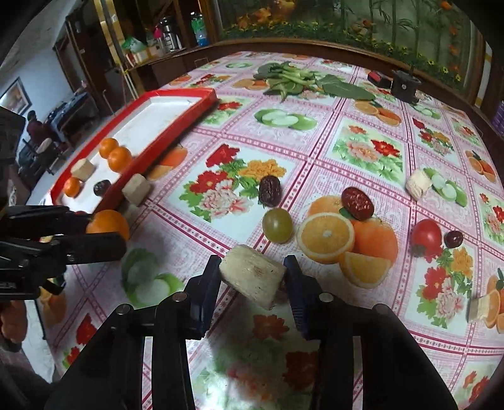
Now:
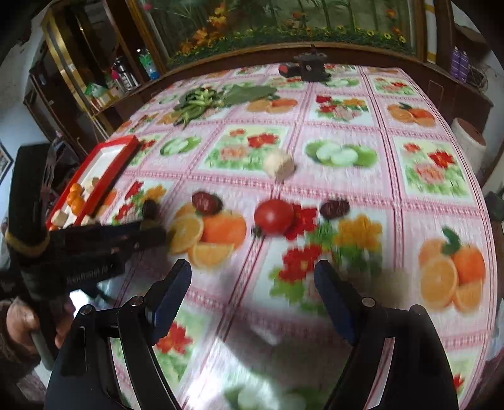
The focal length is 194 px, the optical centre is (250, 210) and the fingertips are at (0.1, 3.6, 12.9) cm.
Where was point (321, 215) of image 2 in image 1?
[445, 242]
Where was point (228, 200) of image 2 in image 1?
[375, 205]
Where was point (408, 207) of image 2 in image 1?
[484, 248]
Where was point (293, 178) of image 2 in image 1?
[422, 199]
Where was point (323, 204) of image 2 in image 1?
[447, 232]
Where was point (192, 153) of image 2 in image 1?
[310, 134]
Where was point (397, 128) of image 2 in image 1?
[474, 176]
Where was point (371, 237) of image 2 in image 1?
[468, 267]
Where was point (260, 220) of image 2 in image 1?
[421, 238]
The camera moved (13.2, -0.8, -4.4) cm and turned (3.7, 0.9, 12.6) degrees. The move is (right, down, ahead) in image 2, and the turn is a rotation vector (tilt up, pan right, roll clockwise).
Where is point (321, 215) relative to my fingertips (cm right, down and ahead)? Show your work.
Same point in image 1: (445, 242)
Lens distortion: too large to triangulate
Depth ≈ 16.2 cm
Right of the camera ≈ 6.3 cm
Down from the camera ≈ 0.5 cm
Offset = (right, down, depth) - fingertips = (6.3, 0.5, 16.2) - (0.1, 3.6, 12.9) = (6.2, -3.1, 3.3) cm
Is that point where the fingertips would close? no
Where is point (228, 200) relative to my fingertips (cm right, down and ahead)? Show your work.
Same point in image 1: (375, 205)
Lens distortion: too large to triangulate
Depth ≈ 19.9 cm
Right of the camera = (x - centre x) × depth / focal length = (228 - 250) × 19.9 / 194 = -2.3 cm
Down from the camera = (y - centre y) × depth / focal length = (200 - 210) × 19.9 / 194 = -1.0 cm
Offset = (right, down, depth) - fingertips = (-2.3, -1.0, 19.9) - (0.1, 3.6, 12.9) = (-2.4, -4.6, 7.0) cm
Is that point where the fingertips would close? no
